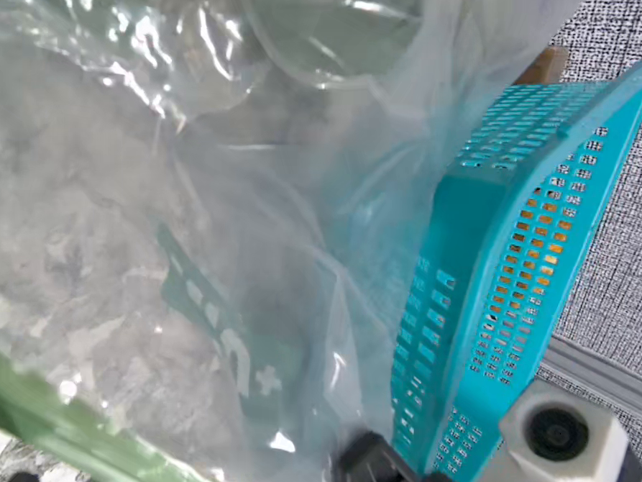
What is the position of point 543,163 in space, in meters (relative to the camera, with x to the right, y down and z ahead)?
(0.085, -0.030, 0.215)

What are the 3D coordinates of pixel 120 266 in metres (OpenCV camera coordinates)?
(-0.076, 0.009, 0.172)

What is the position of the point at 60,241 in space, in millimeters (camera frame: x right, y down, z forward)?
(-91, 0, 153)

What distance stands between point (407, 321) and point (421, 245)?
0.04m

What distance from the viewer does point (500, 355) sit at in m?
0.53

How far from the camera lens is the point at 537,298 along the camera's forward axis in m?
0.48

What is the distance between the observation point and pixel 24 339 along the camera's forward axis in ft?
0.52

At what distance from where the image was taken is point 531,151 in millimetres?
228

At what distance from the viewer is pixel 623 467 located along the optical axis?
19.7 cm

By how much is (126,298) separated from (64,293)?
0.02 metres

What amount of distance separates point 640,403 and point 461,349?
28.68 inches

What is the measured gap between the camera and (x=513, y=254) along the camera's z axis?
476 mm

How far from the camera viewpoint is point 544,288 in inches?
18.79

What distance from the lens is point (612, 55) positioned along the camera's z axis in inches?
20.11

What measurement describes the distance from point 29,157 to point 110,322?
0.233 ft

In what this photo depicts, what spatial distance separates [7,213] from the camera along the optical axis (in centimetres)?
13.5
